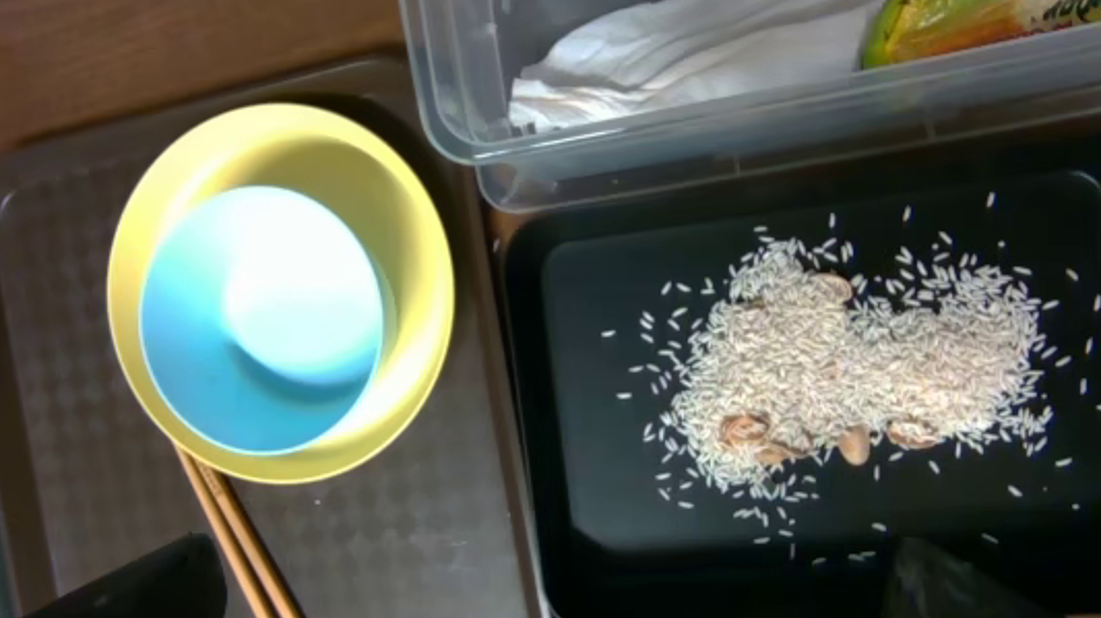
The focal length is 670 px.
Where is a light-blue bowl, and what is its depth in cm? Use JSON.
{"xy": [259, 315], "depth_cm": 34.8}
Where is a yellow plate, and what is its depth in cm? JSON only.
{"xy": [284, 145], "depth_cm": 33.6}
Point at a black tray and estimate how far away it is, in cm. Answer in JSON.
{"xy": [655, 569], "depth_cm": 32.6}
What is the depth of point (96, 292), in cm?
36.7
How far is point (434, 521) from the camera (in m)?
0.342
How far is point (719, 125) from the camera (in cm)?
26.9
